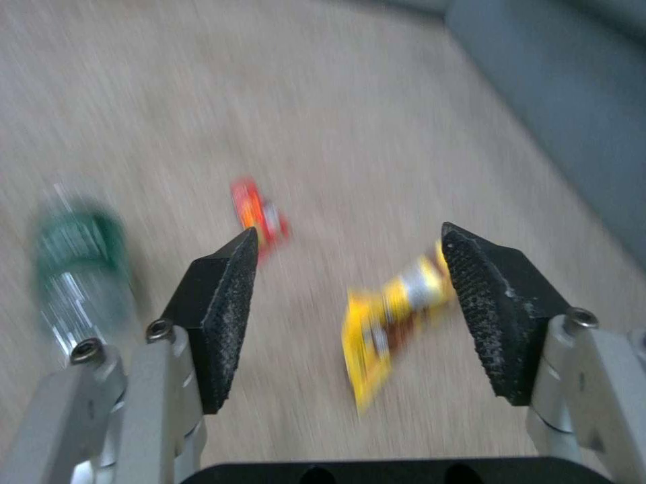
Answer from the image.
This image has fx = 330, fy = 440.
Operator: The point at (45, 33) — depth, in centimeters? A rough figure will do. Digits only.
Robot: 45
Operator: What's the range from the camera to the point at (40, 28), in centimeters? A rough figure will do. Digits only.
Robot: 45
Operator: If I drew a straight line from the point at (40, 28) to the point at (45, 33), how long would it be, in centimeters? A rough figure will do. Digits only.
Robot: 1
